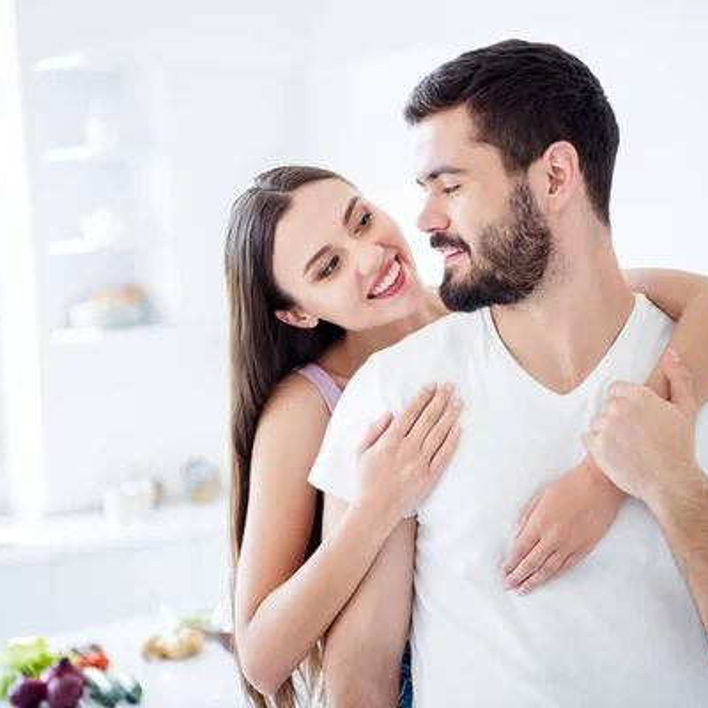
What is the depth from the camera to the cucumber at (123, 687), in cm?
227.1
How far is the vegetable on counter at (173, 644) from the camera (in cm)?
252.5
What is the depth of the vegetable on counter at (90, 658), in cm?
245.0
